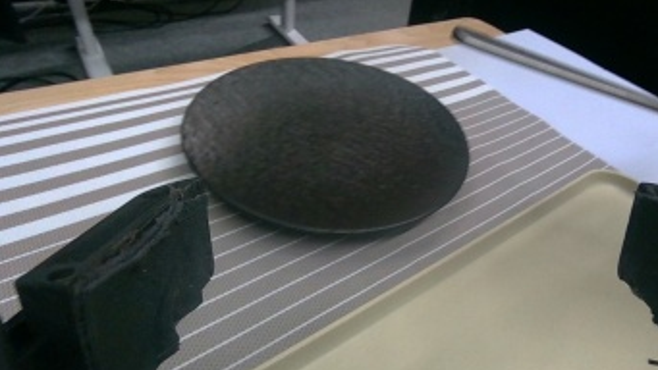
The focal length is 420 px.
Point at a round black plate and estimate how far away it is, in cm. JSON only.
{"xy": [327, 147], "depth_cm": 31.6}
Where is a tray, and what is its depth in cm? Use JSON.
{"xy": [516, 330], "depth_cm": 23.5}
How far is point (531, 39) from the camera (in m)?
0.577
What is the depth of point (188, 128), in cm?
28.4
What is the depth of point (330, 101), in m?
0.358
